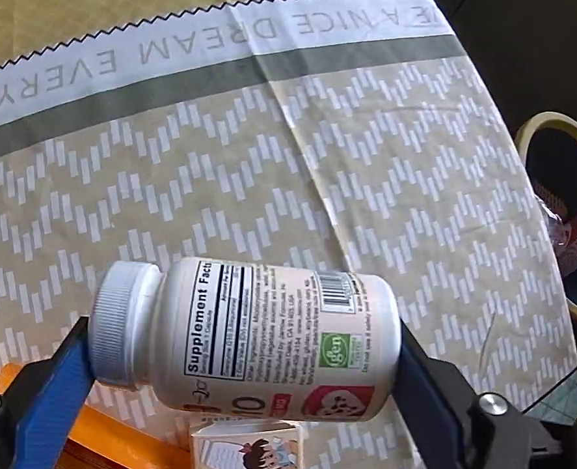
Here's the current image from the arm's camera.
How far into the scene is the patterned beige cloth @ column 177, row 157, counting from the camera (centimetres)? 21.8cm
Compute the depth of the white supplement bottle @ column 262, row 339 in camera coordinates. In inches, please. 3.8in
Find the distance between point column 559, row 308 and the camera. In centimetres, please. 25.9cm
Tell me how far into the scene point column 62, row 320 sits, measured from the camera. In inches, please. 7.3in
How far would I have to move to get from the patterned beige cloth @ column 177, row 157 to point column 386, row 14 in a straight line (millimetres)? 205mm
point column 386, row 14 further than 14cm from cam yes
